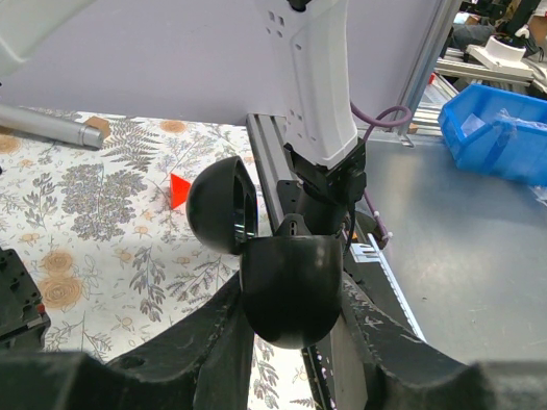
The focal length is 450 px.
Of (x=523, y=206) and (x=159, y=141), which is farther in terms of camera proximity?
(x=523, y=206)

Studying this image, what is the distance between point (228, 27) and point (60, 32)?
244 mm

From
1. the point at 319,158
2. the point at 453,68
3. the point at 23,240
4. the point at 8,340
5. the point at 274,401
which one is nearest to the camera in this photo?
the point at 8,340

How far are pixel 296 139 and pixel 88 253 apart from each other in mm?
257

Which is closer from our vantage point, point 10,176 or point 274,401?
point 274,401

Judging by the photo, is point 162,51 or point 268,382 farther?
point 162,51

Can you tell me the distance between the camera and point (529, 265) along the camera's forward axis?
618mm

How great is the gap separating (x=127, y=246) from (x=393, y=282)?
1.041 feet

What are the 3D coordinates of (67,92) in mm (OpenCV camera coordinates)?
(-323, -177, 728)

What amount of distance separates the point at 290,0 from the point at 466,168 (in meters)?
0.602

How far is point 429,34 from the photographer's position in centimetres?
76.6

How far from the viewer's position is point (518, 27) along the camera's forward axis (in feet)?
4.228

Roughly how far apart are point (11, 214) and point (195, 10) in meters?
0.395

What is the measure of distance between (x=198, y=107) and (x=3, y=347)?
1.824ft

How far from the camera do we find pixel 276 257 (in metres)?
0.095

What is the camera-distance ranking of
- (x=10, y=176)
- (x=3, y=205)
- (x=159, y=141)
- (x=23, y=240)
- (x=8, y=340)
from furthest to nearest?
(x=159, y=141) → (x=10, y=176) → (x=3, y=205) → (x=23, y=240) → (x=8, y=340)

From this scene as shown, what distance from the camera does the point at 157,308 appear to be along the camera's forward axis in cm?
45.3

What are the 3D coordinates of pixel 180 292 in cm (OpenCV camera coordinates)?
(-9.7, 9.3, 47.4)

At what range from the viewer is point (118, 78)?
2.405 feet

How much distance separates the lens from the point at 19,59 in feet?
0.683

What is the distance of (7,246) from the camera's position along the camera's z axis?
0.483 m

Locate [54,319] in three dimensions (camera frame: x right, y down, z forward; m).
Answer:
(-0.204, 0.108, 0.423)

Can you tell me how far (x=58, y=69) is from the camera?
0.707 meters
